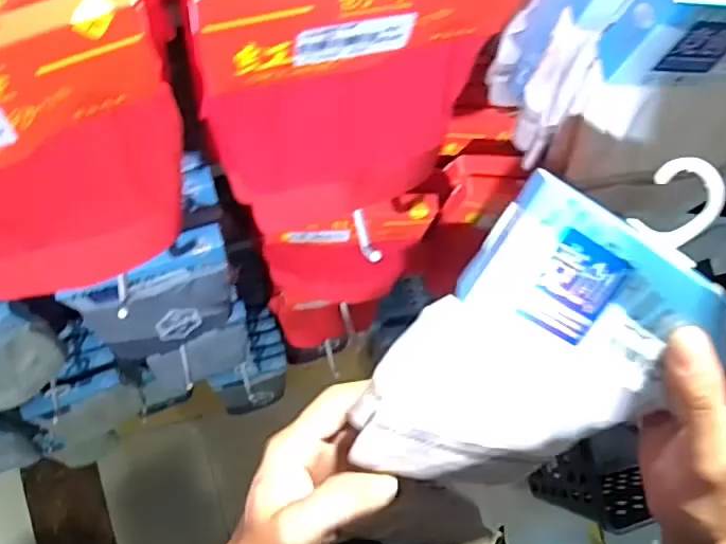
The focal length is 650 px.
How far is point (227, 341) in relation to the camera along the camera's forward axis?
80.5cm

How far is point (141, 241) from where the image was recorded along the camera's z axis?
316mm

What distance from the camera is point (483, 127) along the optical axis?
49.2 cm

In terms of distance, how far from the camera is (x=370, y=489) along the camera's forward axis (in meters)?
0.299

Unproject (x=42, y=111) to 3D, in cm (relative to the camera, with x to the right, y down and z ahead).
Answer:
(-11.2, -6.4, 20.9)

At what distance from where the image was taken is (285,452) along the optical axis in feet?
1.082

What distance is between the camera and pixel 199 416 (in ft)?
4.766

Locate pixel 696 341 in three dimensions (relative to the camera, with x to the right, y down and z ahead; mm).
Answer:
(137, 22, 244)

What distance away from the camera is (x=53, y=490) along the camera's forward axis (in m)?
1.456

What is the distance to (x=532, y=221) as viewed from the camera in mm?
234

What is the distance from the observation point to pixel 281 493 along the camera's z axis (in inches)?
12.50
